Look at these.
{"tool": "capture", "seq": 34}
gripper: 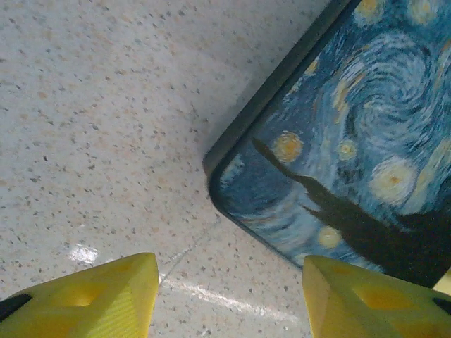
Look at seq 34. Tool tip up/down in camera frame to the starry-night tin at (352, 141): up
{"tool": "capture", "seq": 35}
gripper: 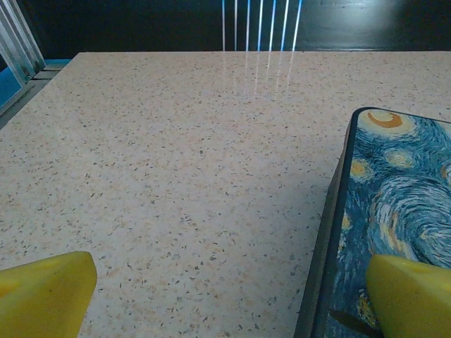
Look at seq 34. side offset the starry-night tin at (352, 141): 0.06 m to the right
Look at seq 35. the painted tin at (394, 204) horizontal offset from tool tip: 0.07 m to the right
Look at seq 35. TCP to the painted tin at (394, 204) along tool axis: 0.04 m
